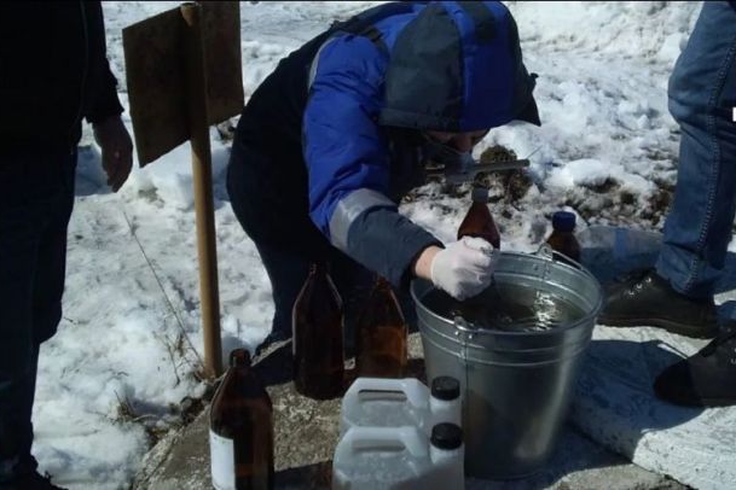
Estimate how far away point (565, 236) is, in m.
3.340
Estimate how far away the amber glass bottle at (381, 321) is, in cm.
303.5
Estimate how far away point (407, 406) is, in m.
2.514
